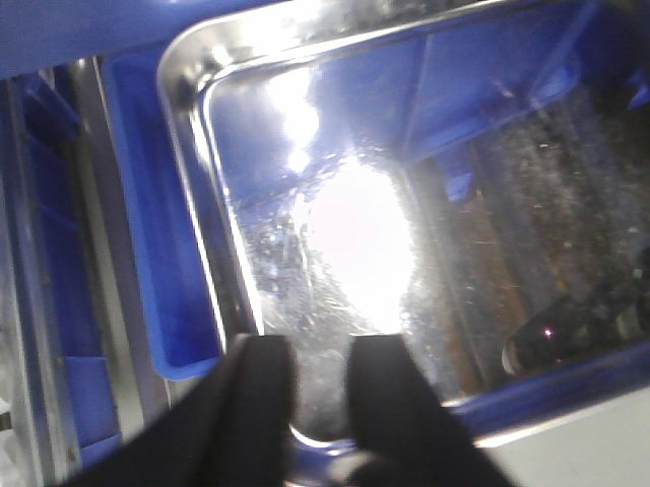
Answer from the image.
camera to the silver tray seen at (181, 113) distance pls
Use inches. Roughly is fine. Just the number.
9
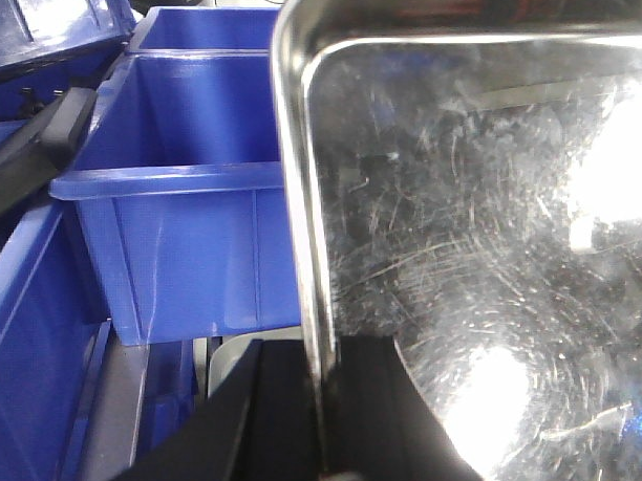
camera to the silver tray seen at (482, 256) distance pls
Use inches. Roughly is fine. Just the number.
7
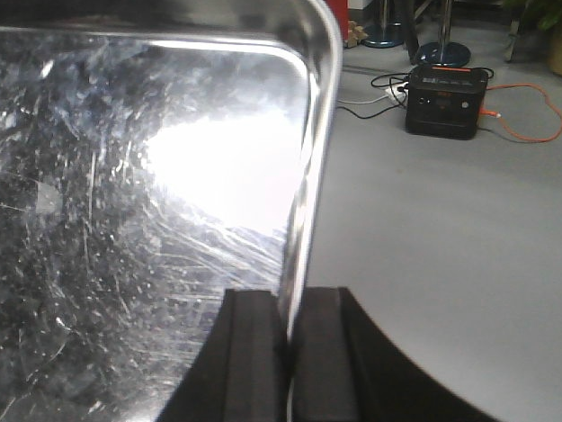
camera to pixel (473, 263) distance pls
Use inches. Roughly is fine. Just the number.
51
